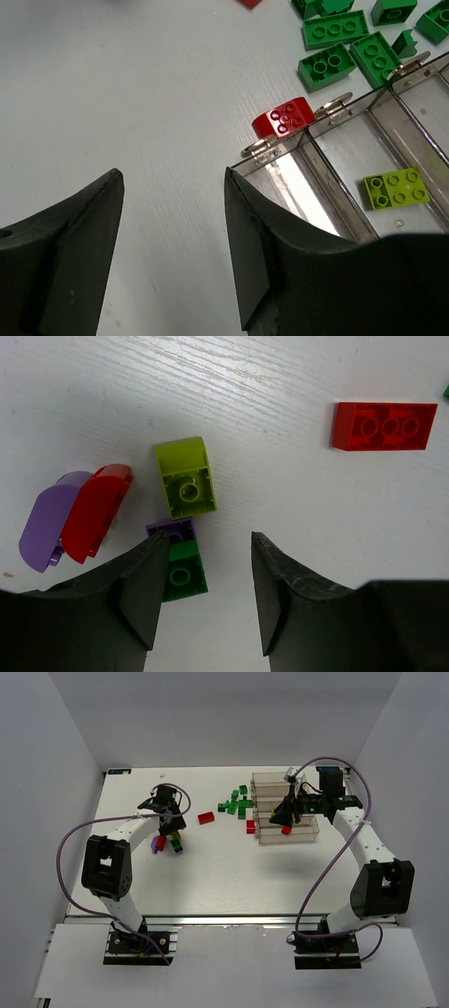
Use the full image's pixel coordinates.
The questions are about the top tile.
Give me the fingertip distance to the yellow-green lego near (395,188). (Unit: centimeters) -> Approximately 24.7 centimeters.
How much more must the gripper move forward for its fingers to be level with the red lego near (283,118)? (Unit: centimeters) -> Approximately 14.8 centimeters.
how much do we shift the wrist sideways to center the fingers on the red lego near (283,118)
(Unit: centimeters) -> Right by 10.4 centimeters.
